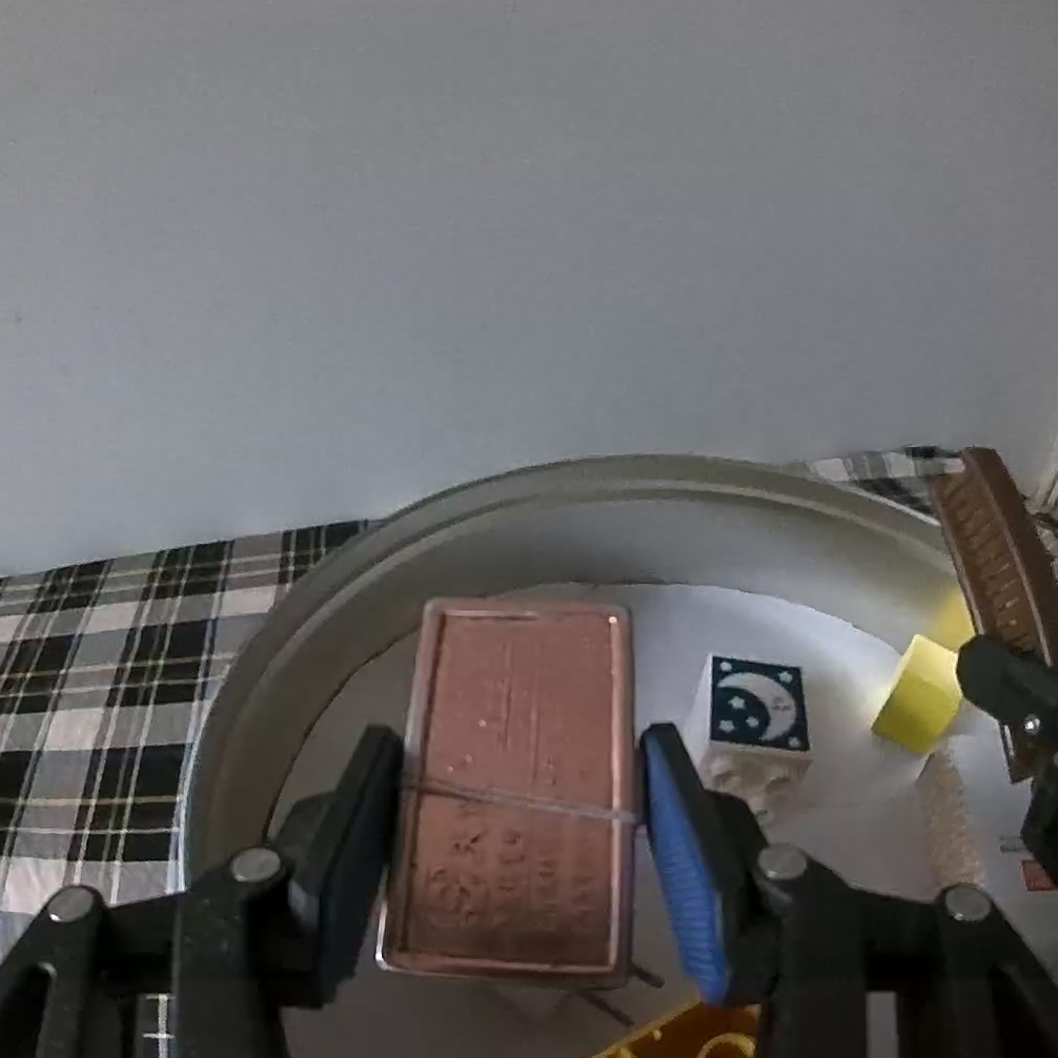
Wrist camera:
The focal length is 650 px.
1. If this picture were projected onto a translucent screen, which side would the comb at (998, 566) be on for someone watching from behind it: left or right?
left
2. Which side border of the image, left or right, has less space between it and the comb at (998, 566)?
right
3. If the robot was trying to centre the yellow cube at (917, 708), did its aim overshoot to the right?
no
